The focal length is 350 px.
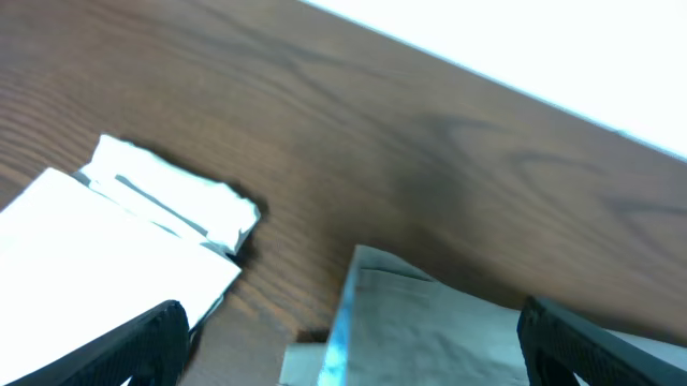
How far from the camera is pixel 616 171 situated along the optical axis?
0.376 m

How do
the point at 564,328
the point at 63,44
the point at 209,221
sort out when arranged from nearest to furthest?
the point at 564,328, the point at 209,221, the point at 63,44

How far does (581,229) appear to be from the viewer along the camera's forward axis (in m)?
0.340

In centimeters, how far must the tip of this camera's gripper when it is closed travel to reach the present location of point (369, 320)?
19.7

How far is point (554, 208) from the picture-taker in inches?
13.67

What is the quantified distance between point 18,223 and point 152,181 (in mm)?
91

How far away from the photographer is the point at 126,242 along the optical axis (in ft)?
0.808

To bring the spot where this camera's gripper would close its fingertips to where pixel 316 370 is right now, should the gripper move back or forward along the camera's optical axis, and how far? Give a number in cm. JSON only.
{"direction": "forward", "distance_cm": 16.0}

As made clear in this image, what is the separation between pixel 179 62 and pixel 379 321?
341mm

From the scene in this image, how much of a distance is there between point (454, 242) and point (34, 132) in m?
0.408

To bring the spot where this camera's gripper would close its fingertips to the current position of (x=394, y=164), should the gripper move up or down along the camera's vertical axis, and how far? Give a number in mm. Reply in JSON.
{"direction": "up", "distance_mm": 63}

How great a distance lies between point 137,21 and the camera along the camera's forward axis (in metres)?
0.404

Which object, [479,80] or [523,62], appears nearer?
[523,62]

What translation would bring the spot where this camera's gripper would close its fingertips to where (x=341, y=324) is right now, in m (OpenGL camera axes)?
(-0.002, -0.070, -0.180)

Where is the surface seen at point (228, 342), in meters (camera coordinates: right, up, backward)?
(-0.090, -0.115, -0.266)

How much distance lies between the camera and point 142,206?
0.262m

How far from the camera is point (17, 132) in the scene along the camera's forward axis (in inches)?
12.80

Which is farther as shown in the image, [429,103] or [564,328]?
[429,103]

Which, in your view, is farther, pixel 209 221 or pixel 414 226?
pixel 414 226

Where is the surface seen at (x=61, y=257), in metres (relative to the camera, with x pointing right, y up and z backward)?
(-0.197, -0.045, -0.239)

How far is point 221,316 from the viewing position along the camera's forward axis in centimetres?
27.3

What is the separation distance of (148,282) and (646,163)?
502mm

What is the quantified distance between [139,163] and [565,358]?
12.23 inches

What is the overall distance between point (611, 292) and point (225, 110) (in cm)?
40.9

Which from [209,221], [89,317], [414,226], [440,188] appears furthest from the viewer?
[440,188]

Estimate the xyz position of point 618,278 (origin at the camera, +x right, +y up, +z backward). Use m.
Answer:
(0.254, -0.079, -0.321)

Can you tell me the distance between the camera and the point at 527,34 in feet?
1.169
